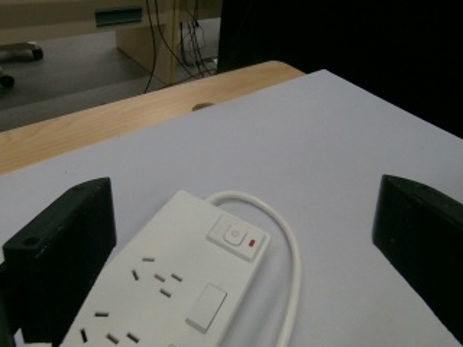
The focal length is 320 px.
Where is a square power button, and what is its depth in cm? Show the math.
Position in the image: (232, 234)
Endpoints: (215, 226), (259, 248)
Span in pixels = sqrt((259 - 215)**2 + (248 - 226)**2) = 49 px
Physical span ~ 3.6 cm
Depth = focal length * physical span / span in pixels = 320 * 3.6 / 49 = 23.5 cm
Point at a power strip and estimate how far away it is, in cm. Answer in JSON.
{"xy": [165, 295], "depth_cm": 19.4}
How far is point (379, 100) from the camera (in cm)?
48.6
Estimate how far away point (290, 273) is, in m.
0.24
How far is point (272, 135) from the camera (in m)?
0.38
